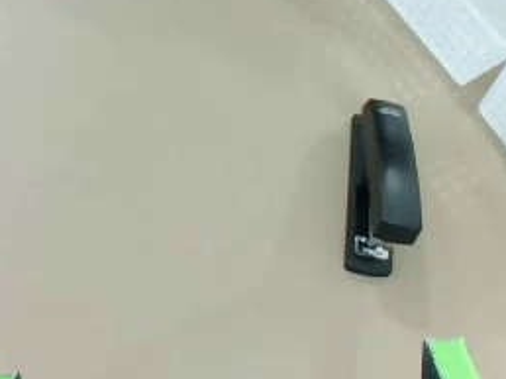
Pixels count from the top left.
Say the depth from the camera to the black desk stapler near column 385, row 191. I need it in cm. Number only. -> 42.4
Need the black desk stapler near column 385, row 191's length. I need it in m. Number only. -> 0.118
